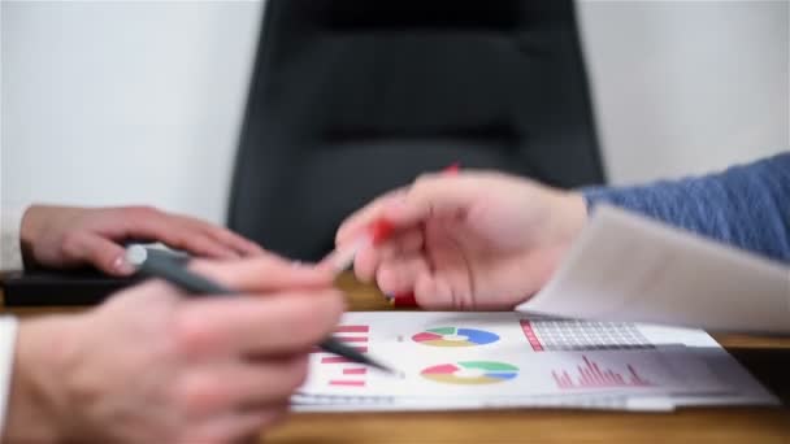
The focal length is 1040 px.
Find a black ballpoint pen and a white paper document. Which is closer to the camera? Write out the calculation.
Black ballpoint pen: at (209, 287), depth ≈ 44.1 cm
White paper document: at (522, 366), depth ≈ 56.4 cm
Compare the depths: 44.1 < 56.4
Closer to the camera: black ballpoint pen
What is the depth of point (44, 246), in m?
0.82
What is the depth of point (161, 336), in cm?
42.4
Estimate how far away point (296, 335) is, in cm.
44.1
